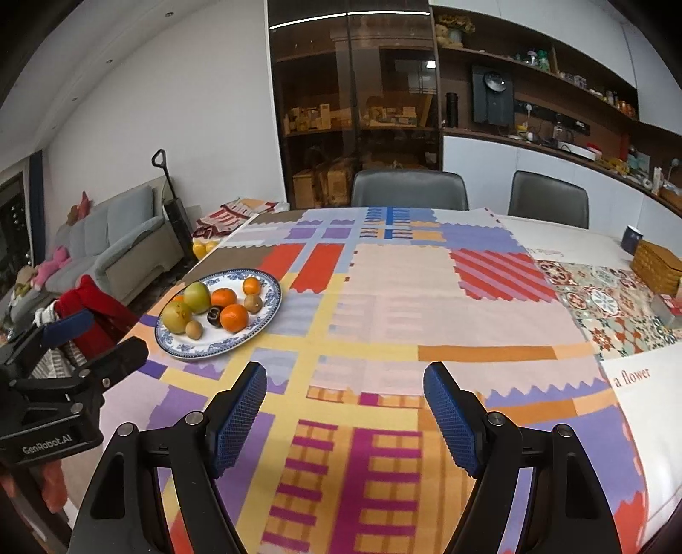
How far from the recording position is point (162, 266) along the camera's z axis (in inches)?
70.27

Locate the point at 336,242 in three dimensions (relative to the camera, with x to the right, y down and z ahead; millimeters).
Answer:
(-18, -110, 554)

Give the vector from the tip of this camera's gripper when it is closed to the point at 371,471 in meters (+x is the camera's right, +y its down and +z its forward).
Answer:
(0.022, 0.114, 0.057)

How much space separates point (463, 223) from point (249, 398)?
0.67 meters

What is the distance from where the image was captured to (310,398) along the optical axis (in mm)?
253

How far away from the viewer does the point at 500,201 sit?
3.572 ft

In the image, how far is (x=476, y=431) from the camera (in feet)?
0.22

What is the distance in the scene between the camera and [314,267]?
47.1 centimetres

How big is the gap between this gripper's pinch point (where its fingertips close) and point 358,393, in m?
0.14

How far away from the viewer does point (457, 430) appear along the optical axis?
76 mm

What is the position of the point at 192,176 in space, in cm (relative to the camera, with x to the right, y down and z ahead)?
(-119.3, -91.6, 165.4)

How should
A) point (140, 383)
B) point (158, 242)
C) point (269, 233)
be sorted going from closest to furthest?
point (140, 383) → point (269, 233) → point (158, 242)

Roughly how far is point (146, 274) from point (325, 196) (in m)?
1.50

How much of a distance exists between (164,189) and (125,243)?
0.55 meters

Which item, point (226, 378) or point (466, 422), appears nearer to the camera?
point (466, 422)

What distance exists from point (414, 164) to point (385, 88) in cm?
48.3

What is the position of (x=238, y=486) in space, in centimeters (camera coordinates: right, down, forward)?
(-9.5, 17.1, 17.2)

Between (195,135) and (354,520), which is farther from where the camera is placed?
(195,135)

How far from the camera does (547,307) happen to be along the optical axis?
0.33 metres

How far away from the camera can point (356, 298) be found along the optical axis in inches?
15.18

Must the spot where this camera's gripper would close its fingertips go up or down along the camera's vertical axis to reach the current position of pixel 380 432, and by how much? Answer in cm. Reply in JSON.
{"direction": "down", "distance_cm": 9.1}

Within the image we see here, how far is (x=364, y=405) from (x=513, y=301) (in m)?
0.28

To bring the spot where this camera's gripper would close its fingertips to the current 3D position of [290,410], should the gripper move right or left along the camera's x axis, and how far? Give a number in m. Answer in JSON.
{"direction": "left", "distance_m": 0.056}

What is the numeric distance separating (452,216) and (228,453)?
73.8 cm

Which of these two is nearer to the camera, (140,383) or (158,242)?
(140,383)

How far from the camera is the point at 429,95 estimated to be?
3.187ft

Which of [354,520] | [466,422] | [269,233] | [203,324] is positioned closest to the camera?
[466,422]
